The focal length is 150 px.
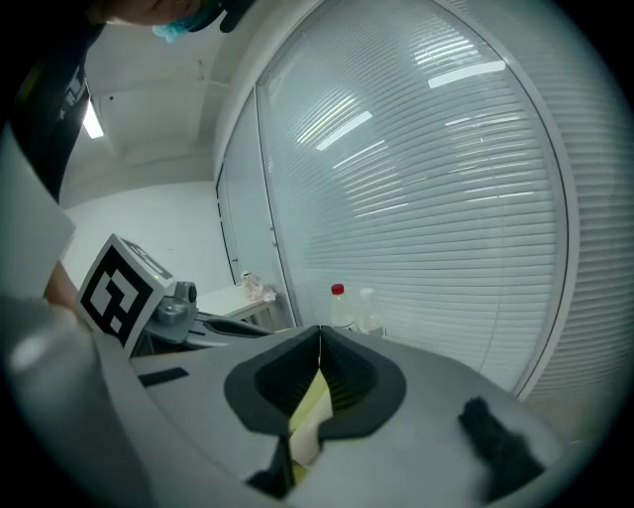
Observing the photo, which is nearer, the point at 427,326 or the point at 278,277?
the point at 427,326

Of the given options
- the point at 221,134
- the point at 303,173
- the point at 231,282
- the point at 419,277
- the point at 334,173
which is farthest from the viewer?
the point at 231,282

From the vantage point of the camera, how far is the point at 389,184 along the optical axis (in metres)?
0.38

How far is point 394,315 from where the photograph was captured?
0.44 m

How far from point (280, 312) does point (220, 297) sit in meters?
0.57

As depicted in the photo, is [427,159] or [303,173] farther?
[303,173]

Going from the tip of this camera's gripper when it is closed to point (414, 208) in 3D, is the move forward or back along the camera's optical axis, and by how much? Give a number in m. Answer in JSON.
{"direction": "forward", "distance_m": 0.239}

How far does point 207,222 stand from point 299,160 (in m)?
2.47

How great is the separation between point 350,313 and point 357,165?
444mm

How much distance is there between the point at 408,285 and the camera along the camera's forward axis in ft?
1.30

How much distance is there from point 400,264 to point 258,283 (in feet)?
3.05

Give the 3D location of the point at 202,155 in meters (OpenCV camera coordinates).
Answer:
(-2.274, -1.894, 2.164)

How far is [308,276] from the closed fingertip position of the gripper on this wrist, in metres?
0.64

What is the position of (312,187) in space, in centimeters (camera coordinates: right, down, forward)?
(-2.8, -27.3, 59.3)

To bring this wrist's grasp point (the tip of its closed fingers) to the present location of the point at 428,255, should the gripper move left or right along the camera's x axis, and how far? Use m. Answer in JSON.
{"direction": "right", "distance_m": 0.295}

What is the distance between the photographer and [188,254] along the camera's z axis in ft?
6.55

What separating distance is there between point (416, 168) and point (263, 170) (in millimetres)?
846

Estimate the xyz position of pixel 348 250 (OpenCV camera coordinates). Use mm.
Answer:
(105, -7, 535)

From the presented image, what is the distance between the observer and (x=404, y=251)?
15.36 inches

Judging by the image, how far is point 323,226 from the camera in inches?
23.60

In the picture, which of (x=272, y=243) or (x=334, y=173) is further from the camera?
(x=272, y=243)

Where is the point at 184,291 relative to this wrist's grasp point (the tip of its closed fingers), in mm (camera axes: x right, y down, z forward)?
(-131, -13, 14)

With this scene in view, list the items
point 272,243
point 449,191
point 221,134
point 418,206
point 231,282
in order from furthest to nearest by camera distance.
point 231,282 > point 221,134 > point 272,243 > point 418,206 > point 449,191

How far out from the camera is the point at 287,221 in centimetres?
77.2

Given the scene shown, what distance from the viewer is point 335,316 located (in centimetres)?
37.2

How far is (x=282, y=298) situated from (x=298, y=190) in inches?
26.44

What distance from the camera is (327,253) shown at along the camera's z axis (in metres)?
0.62
